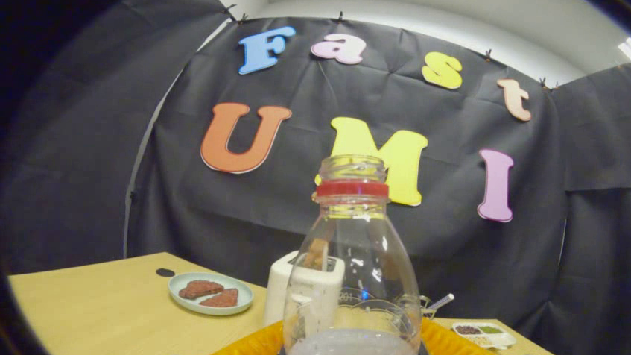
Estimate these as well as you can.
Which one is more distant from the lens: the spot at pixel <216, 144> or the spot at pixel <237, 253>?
the spot at pixel <216, 144>
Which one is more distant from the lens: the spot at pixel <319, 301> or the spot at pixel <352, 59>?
the spot at pixel <352, 59>
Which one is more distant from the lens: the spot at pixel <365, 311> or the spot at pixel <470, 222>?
the spot at pixel <470, 222>
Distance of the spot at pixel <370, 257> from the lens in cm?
8 centimetres
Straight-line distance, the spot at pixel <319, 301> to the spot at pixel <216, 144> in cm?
87 centimetres
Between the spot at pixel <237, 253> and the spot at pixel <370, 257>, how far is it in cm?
72 centimetres
